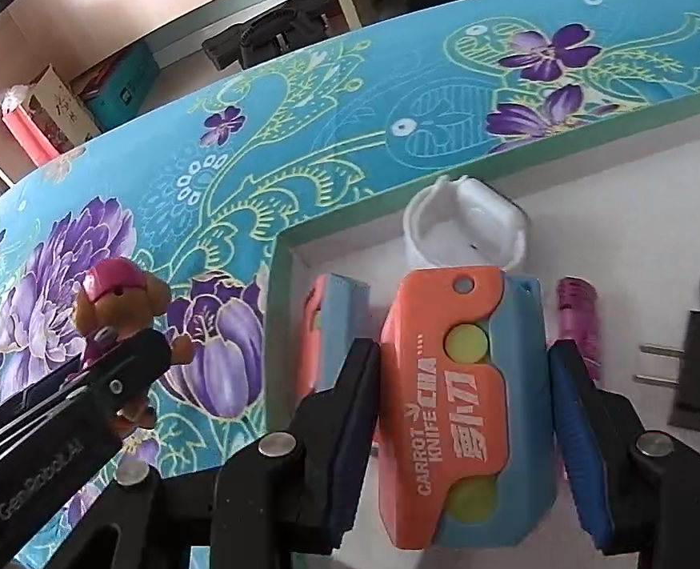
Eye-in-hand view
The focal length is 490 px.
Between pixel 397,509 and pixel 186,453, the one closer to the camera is pixel 397,509.
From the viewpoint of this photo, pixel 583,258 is 19.5 centimetres away.
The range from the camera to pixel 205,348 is 26.5 centimetres.
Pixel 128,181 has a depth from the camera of 38.9 centimetres.
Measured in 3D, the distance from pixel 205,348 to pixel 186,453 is 6.0 centimetres.
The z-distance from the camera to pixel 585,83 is 24.6 centimetres.
